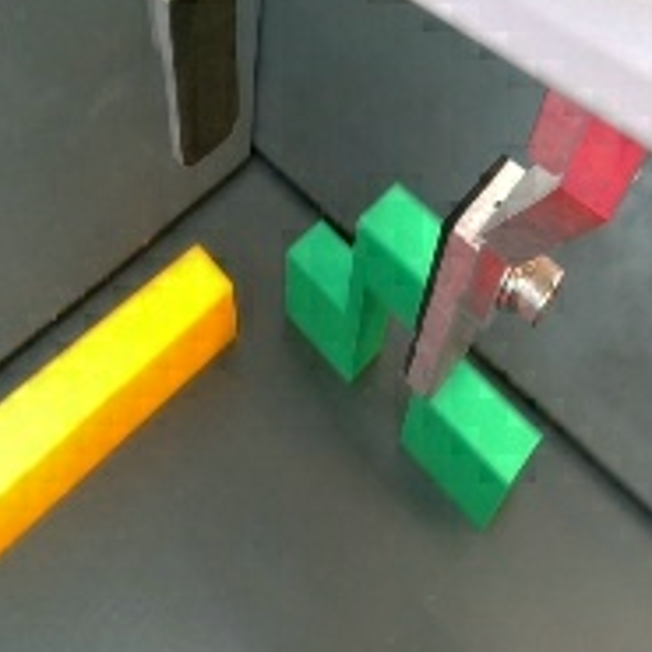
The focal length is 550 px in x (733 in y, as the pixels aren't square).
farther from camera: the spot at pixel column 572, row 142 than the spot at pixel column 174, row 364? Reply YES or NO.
NO
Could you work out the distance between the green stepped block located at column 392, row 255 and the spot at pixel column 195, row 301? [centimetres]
12.4
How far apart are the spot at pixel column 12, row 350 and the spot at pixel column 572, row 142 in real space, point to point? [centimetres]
34.6
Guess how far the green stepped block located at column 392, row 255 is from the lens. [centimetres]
26.9
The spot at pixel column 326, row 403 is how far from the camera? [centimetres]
34.3
